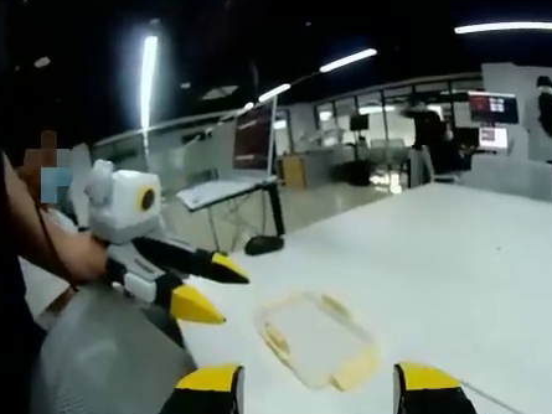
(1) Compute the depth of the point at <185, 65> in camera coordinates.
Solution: 146 inches.
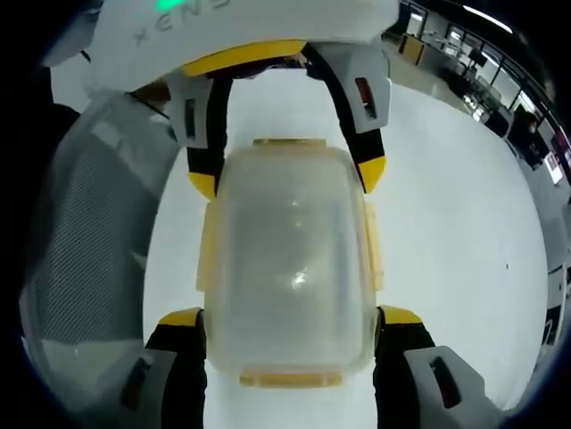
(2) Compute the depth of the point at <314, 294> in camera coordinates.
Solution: 5 inches.
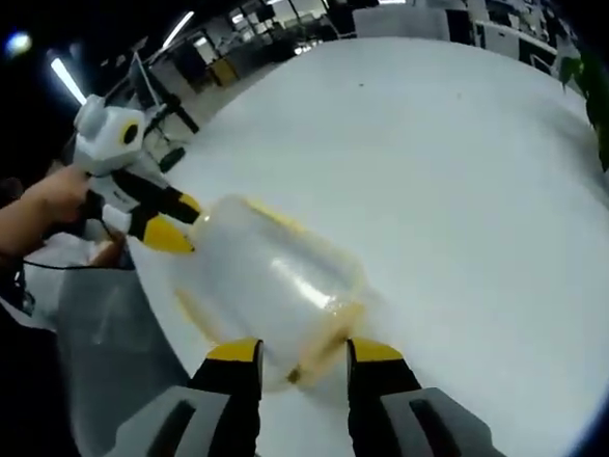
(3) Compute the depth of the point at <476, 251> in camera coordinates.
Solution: 6 inches.
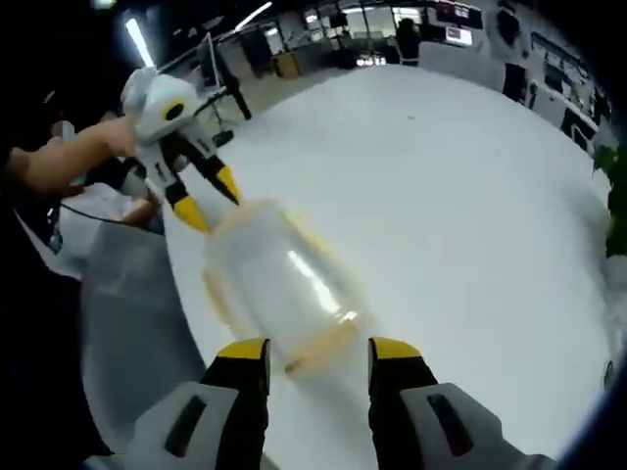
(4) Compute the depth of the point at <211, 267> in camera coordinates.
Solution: 12 inches.
